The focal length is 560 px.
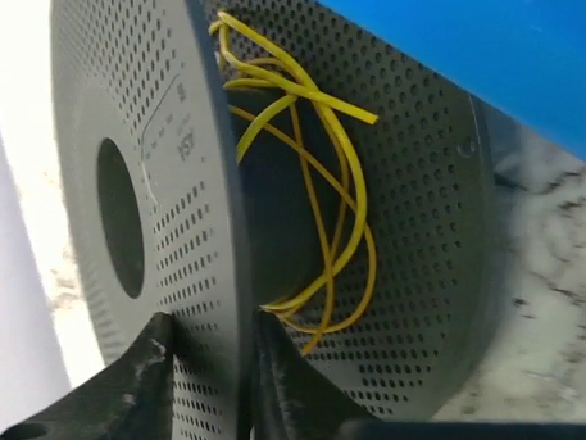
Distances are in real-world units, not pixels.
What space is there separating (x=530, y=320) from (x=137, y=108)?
0.395ft

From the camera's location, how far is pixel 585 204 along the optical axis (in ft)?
0.464

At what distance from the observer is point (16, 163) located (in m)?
0.584

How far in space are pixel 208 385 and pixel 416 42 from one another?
0.083 meters

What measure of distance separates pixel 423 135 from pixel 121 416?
0.393ft

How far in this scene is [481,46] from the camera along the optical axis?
69mm

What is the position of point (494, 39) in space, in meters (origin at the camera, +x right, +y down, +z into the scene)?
(0.023, -0.021, 0.068)

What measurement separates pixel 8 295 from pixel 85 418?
24.17 inches

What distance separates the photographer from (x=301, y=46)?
20.2 centimetres

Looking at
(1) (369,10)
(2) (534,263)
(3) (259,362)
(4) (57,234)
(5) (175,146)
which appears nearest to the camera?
(1) (369,10)

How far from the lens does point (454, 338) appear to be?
0.166m

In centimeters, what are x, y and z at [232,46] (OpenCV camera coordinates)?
(-2.5, -6.9, 22.6)

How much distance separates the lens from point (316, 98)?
7.48 inches

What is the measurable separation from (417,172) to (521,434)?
5.45 inches

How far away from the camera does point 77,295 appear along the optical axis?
489 mm

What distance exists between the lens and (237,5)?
9.05 inches

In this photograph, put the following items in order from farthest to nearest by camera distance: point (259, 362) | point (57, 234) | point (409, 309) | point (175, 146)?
point (57, 234) → point (409, 309) → point (175, 146) → point (259, 362)

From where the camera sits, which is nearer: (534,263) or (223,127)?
(223,127)

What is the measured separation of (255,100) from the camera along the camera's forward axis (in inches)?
7.96

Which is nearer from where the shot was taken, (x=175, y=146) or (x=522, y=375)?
(x=175, y=146)

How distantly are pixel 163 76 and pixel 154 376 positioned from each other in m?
0.068

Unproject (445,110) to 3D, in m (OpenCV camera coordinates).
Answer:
(0.042, -0.030, 0.159)

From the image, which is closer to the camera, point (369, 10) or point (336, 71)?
point (369, 10)
